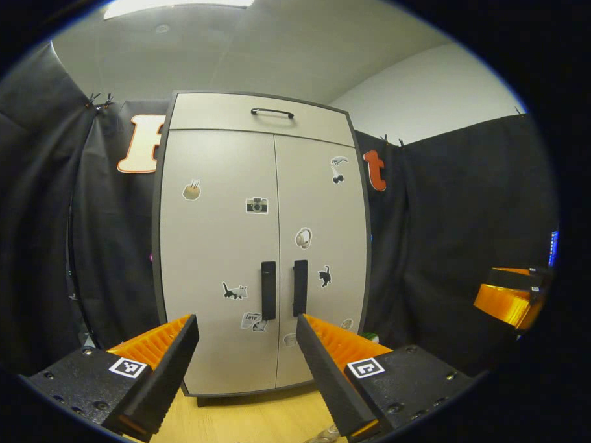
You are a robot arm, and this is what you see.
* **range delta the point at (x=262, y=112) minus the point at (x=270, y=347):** 7 cm
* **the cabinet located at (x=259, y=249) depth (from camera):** 40 cm
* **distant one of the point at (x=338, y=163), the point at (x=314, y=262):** The point at (x=338, y=163)
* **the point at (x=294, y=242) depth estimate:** 43 cm
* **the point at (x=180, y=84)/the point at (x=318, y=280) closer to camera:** The point at (x=318, y=280)
